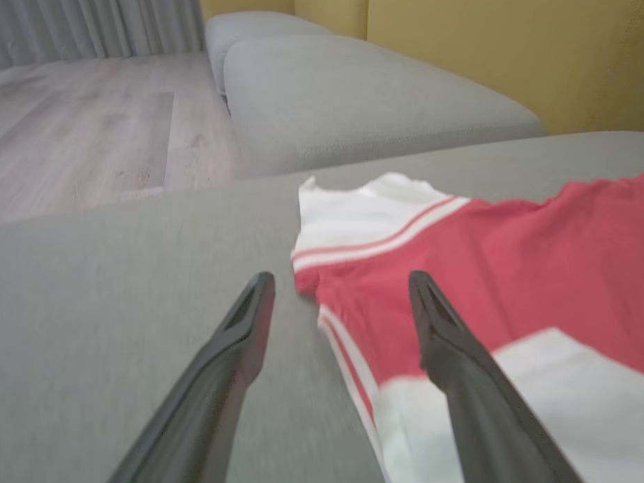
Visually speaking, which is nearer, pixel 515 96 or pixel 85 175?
pixel 515 96

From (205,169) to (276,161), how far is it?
0.740 m

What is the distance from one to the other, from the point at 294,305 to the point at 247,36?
1513 millimetres

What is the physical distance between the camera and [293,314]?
198 millimetres

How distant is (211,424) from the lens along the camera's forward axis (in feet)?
0.205

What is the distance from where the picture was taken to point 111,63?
2719mm

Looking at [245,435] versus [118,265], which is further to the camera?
[118,265]

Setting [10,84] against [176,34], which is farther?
[176,34]

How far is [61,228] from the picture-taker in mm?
291

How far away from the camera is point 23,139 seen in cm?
146.3

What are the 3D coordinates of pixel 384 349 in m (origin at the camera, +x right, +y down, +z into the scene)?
(0.032, 0.055, 0.170)

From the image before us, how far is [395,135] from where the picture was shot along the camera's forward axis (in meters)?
0.558

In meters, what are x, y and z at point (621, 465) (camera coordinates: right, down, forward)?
(0.124, 0.093, 0.125)

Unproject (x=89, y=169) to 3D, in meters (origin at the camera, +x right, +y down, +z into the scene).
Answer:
(-0.817, -0.254, 1.230)

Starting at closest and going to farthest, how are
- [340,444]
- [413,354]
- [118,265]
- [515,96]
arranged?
[340,444], [413,354], [118,265], [515,96]

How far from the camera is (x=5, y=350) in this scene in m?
0.188

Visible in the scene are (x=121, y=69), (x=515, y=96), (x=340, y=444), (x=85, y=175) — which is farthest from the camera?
(x=121, y=69)

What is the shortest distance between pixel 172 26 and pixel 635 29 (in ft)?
10.924

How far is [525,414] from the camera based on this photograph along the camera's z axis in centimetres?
5.8

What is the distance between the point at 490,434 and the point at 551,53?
2.778 ft

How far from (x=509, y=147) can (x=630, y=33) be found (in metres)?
0.392

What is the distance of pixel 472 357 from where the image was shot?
0.230 feet

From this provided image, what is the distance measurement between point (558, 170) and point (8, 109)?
2488 mm
